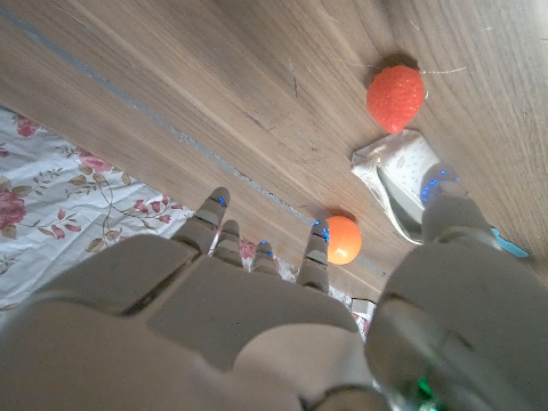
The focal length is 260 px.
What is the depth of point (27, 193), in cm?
43.2
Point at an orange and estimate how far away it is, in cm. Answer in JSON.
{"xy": [344, 246], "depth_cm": 39.6}
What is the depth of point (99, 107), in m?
0.350
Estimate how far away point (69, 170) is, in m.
0.469
